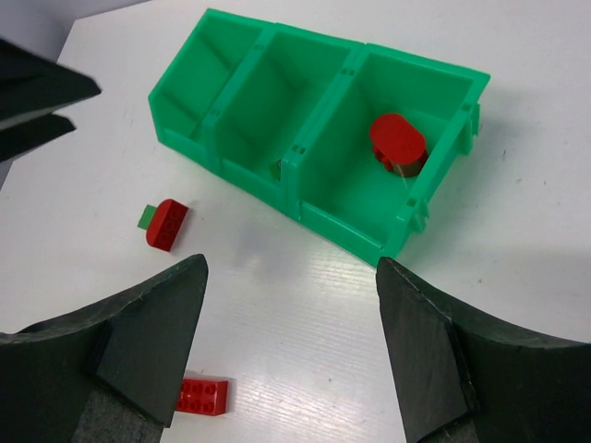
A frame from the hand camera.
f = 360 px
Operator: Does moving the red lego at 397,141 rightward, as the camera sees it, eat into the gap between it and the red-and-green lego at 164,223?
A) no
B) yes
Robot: A
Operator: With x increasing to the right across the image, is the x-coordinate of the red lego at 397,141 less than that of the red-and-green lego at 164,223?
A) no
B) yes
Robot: A
